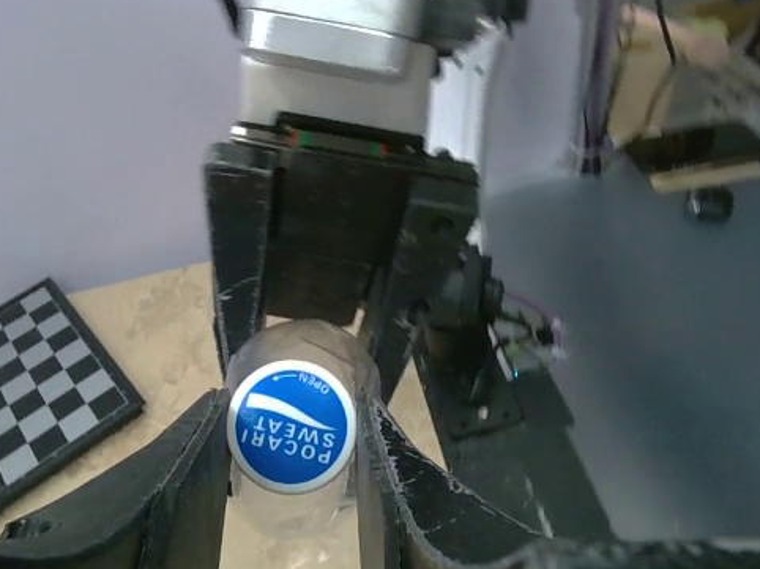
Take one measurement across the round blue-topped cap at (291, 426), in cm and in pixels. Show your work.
Physical span ≈ 3.0 cm
Edge pixels: (291, 360), (291, 492)
Apparent span = 492 − 360 = 132 px
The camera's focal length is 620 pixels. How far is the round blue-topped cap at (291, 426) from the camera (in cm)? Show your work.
Distance from the camera = focal length × physical span / apparent span = 620 × 3.0 / 132 = 14.1 cm
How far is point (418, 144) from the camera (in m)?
0.199
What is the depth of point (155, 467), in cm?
9.7
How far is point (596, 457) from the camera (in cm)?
53.0
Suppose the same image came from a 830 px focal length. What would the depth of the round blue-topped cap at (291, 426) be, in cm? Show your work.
Distance from the camera = focal length × physical span / apparent span = 830 × 3.0 / 132 = 18.9 cm
